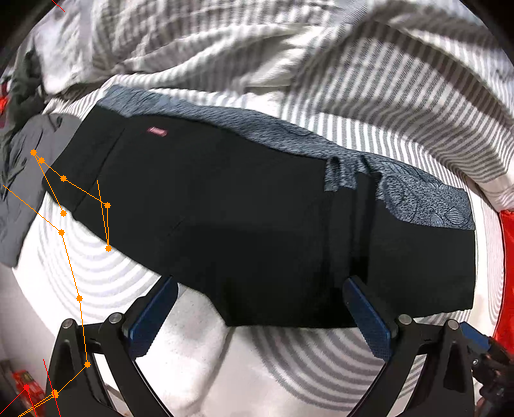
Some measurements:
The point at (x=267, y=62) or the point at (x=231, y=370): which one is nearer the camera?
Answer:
point at (x=231, y=370)
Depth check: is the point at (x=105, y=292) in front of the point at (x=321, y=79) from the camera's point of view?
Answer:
yep
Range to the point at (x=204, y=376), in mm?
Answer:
161
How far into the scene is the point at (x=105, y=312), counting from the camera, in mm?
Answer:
160
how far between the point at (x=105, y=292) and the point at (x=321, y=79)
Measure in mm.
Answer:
376
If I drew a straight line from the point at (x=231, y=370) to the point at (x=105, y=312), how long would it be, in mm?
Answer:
163
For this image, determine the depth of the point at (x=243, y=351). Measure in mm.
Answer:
172
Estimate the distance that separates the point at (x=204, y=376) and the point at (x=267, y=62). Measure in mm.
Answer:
382
